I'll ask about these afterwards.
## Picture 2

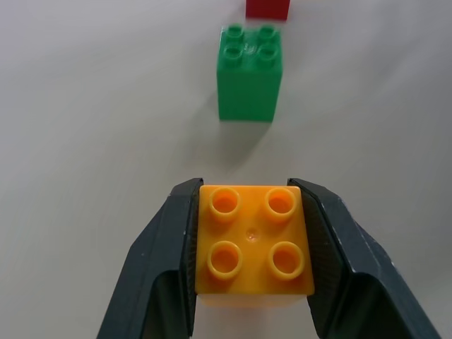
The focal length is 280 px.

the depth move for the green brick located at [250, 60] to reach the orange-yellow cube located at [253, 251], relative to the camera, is closer
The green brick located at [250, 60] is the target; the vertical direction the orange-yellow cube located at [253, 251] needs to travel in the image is up.
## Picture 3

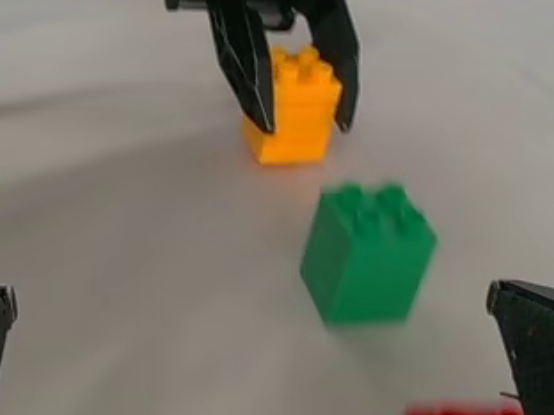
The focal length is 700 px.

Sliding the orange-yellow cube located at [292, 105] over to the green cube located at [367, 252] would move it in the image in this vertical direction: down.
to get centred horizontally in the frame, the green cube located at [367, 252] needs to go left.
